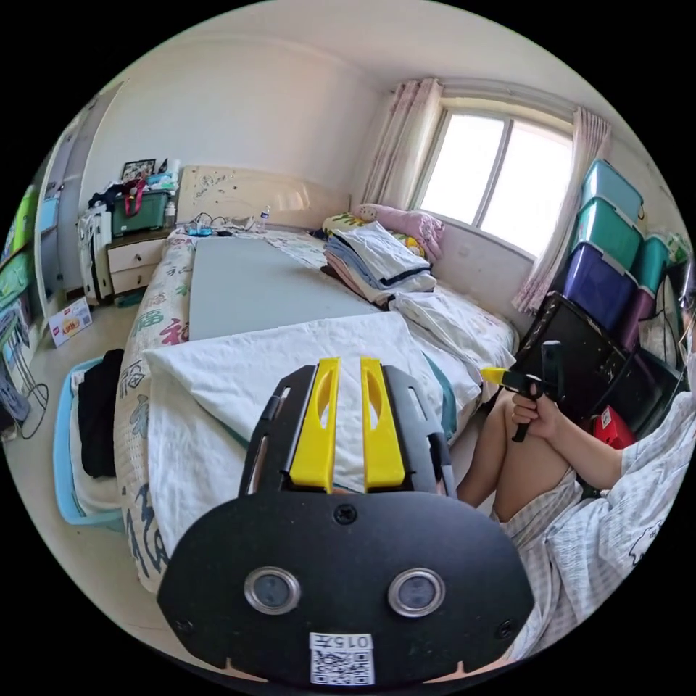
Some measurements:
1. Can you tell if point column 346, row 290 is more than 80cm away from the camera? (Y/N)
N
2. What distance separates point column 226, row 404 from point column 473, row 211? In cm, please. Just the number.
216
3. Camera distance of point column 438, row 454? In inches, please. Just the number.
3
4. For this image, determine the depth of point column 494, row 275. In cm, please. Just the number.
125
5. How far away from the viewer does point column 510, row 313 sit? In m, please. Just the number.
1.22
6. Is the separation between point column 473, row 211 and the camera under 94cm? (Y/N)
N
